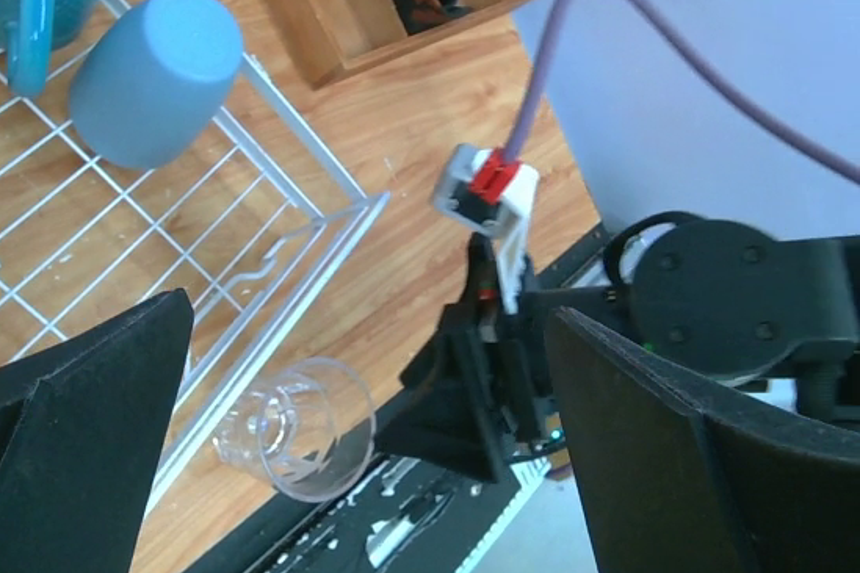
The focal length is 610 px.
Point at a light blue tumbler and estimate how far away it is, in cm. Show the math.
Pixel: (151, 85)
Endpoints: (105, 34), (209, 119)
Apparent size = √((209 − 105)² + (119 − 34)²) = 134 px
Real size ≈ 6.6 cm
Depth = focal length × real size / apparent size = 610 × 6.6 / 134 = 30.0 cm
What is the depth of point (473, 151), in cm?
29.4
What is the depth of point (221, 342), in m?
0.412
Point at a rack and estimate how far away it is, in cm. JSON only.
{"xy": [5, 238], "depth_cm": 36.6}
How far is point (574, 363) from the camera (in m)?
0.128
